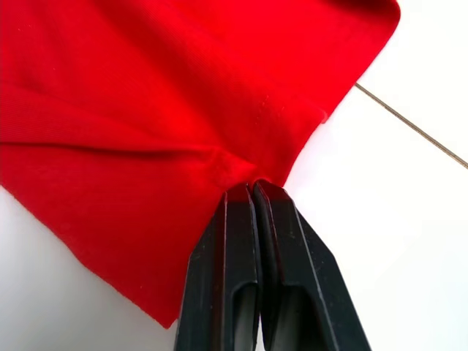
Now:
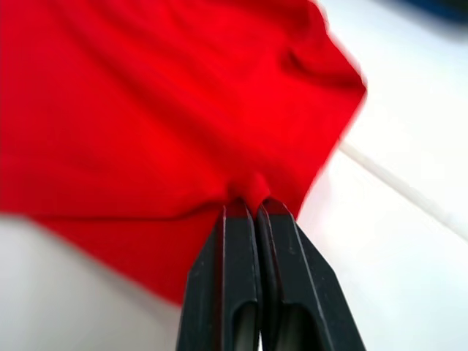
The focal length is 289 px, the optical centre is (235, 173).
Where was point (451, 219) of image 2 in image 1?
out of view
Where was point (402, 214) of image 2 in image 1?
[418, 190]
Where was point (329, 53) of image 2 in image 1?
out of view
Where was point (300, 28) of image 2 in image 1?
out of view
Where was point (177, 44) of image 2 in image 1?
out of view
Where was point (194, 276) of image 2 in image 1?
on the gripper
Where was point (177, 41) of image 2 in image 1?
out of view
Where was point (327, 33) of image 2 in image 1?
out of view
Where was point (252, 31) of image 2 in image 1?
out of view
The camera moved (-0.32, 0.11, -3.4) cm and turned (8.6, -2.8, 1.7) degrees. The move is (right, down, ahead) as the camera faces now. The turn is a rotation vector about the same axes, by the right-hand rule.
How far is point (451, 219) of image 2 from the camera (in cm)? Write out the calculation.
Same point in image 1: out of view, so can't triangulate
Estimated depth ≈ 15.3 cm
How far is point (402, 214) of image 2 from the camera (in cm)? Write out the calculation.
Same point in image 1: (418, 190)
Lens distortion: small
Without the rotation = (418, 190) rotated by (-8.6, 2.8, -1.7) degrees = (443, 230)
Parallax in x = 443 − 402 = 41 px
Pixels from centre = 443 − 235 = 208 px
Depth = (focal length × move right − pixels from centre × move ahead) ÷ parallax = (289 × (-0.32) − 208 × (-3.4)) ÷ 41 = (-92.48 − (-707.2)) ÷ 41 = 614.72 ÷ 41 = 15.0 cm
